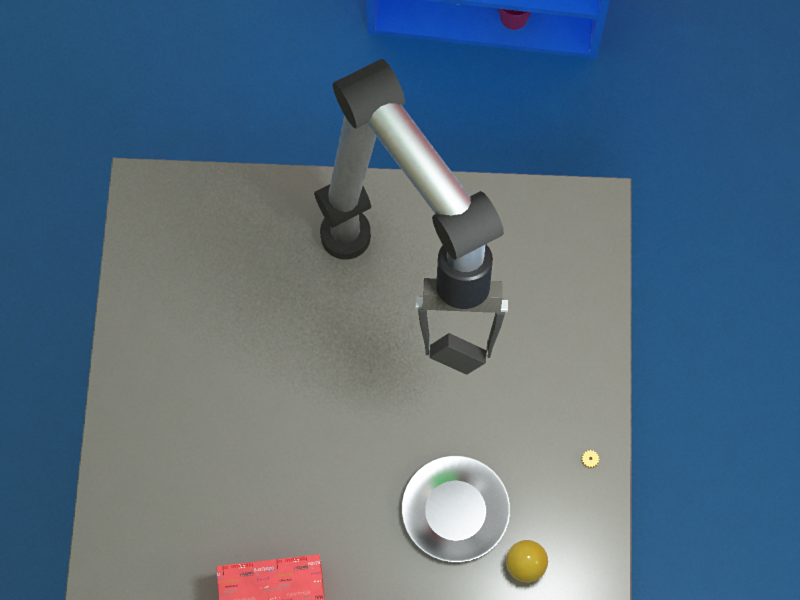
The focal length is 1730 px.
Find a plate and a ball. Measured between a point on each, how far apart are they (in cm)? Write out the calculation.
Plate: at (455, 508), depth ≈ 280.6 cm
Ball: at (527, 561), depth ≈ 271.5 cm
Difference across the image ≈ 13.1 cm
Depth difference = 280.6 - 271.5 = 9.1 cm
Total distance = √(difference across the image² + depth difference²) = √(13.1² + 9.1²) = 16.0 cm
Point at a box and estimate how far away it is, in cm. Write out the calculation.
Pixel: (457, 353)
Opposite edges: (433, 343), (482, 364)
Apparent size = √((482 - 433)² + (364 - 343)²) = 53 px
Real size ≈ 7.8 cm
Depth = focal length · real size / apparent size = 1730 · 7.8 / 53 = 254.6 cm
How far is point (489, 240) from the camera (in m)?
2.25
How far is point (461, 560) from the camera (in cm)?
276.3
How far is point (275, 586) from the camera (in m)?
2.70
